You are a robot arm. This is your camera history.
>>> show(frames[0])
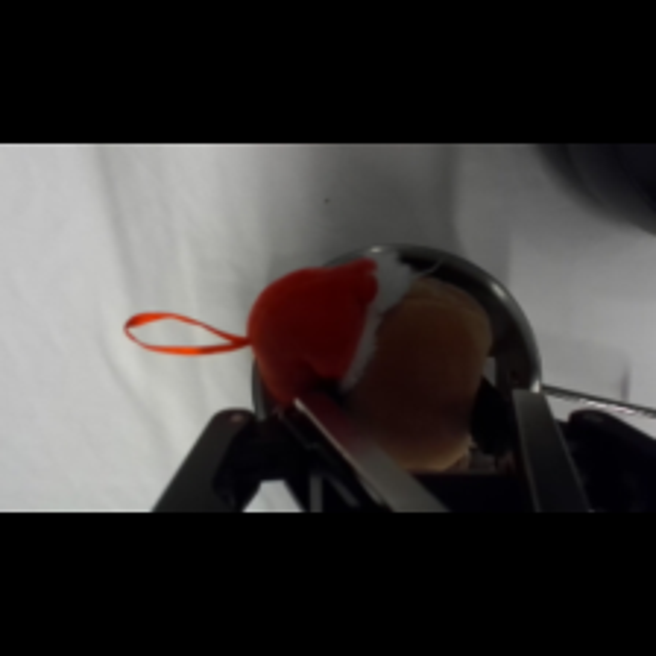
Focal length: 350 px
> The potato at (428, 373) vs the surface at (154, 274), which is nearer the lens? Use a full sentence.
Looking at the potato at (428, 373) and the surface at (154, 274), what sits nearer the lens is the potato at (428, 373).
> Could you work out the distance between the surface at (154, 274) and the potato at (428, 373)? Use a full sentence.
The segment joining the surface at (154, 274) and the potato at (428, 373) has a length of 16.6 cm.
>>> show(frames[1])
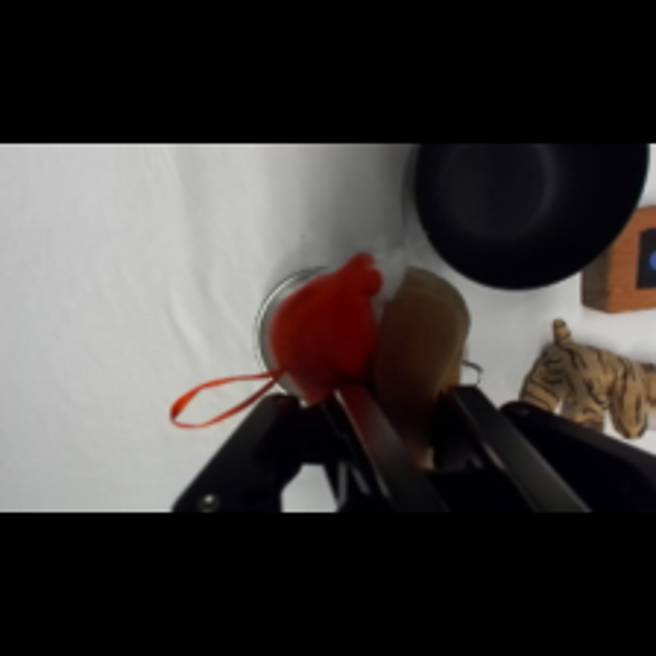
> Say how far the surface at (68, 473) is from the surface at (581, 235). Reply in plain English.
Straight-line distance, the surface at (68, 473) to the surface at (581, 235): 58.8 cm.
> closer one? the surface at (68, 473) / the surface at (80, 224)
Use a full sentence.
For the surface at (68, 473) versus the surface at (80, 224), closer to the camera is the surface at (80, 224).
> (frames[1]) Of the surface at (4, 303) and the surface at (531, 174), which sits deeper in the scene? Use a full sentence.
Between the surface at (4, 303) and the surface at (531, 174), the greater distance from the camera belongs to the surface at (4, 303).
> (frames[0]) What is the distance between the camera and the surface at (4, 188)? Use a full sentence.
The camera is separated from the surface at (4, 188) by 19.7 cm.
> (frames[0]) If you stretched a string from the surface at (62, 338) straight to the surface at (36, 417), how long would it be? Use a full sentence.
The distance from the surface at (62, 338) to the surface at (36, 417) is 5.8 cm.
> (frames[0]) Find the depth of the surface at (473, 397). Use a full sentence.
The picture puts the surface at (473, 397) at a depth of 12.2 cm.
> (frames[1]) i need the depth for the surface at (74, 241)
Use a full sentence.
Seen from the camera, the surface at (74, 241) lies at a depth of 35.7 cm.
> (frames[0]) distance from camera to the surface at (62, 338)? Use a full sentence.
Seen from the camera, the surface at (62, 338) lies at a depth of 21.3 cm.
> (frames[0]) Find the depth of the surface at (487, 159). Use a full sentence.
The surface at (487, 159) is at a depth of 18.5 cm.
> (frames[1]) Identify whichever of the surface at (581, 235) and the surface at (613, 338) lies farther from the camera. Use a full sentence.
Of the surface at (581, 235) and the surface at (613, 338), the camera is farther from the surface at (613, 338).
